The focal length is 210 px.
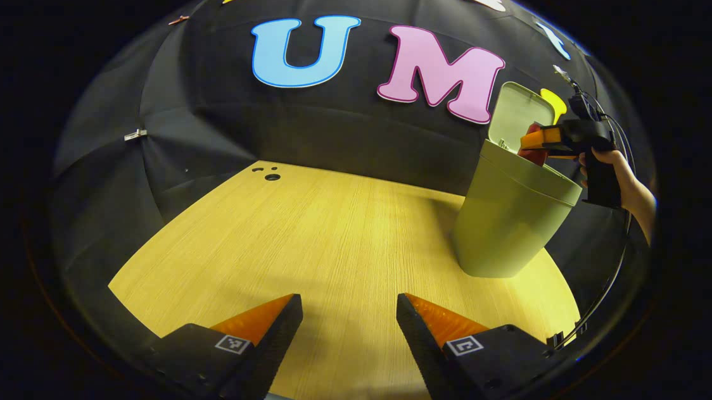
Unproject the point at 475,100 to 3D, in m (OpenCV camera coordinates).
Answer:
(0.338, -0.322, 0.434)

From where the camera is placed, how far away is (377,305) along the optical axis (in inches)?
11.67

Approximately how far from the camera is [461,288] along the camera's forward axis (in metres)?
0.349

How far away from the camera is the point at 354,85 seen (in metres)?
0.495

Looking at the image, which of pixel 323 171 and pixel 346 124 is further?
pixel 323 171

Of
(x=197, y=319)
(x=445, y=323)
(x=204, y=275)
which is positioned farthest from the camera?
(x=204, y=275)

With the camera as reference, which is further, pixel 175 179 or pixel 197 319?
pixel 175 179

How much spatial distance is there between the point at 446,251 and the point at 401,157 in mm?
350

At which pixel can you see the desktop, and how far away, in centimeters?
(322, 241), 42.5 centimeters

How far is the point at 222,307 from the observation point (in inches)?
8.97

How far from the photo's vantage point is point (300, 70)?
464 millimetres

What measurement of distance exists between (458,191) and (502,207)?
1.261 ft

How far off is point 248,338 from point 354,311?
0.245m

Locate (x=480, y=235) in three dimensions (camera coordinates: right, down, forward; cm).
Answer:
(25.0, 7.6, 34.6)

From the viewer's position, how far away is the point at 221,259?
1.040 ft

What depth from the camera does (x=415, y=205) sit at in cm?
63.8

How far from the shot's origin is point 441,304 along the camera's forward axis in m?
0.305

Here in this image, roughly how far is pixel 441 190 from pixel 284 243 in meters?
0.555
